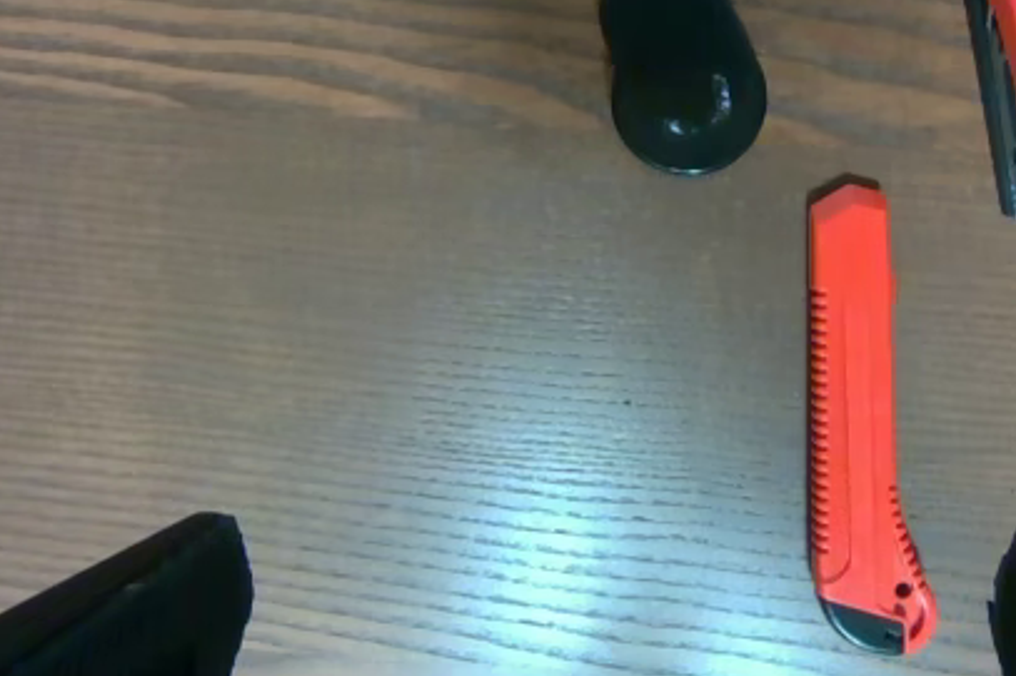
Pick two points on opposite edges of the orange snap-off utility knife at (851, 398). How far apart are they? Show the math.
Real size ≈ 14.5 cm
Endpoints: (827, 195), (882, 651)
Size in pixels = √((882 - 827)² + (651 - 195)²) = 459 px
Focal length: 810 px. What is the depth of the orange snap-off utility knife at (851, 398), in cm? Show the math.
Depth = focal length · real size / size in pixels = 810 · 14.5 / 459 = 25.6 cm
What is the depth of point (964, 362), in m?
0.26
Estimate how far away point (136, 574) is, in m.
0.08
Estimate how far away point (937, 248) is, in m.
0.26
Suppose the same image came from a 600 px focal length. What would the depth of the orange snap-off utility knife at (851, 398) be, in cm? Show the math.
Depth = focal length · real size / size in pixels = 600 · 14.5 / 459 = 19.0 cm
